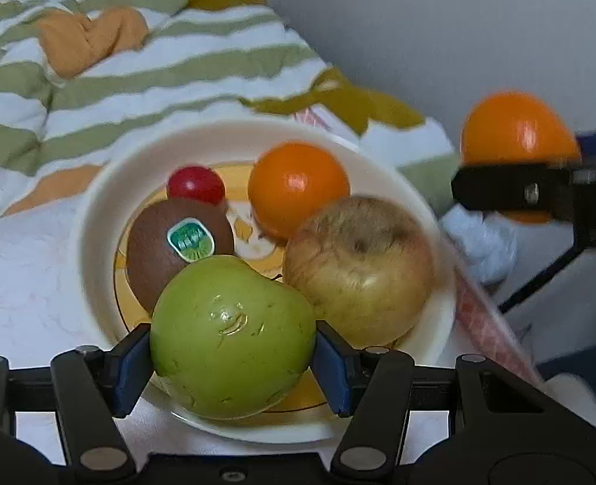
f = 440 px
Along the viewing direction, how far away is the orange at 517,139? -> 15.2 centimeters
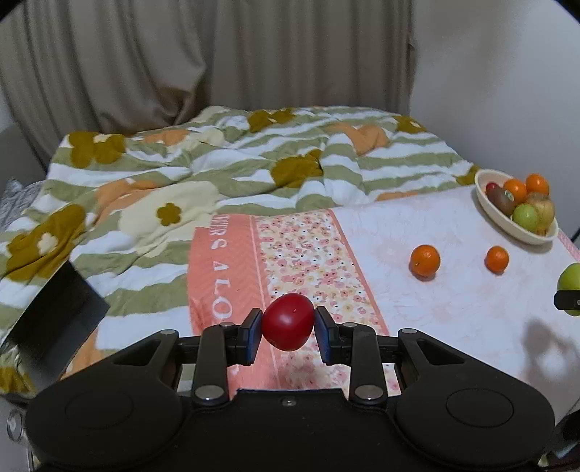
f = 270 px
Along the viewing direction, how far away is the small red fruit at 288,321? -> 13.6 centimeters
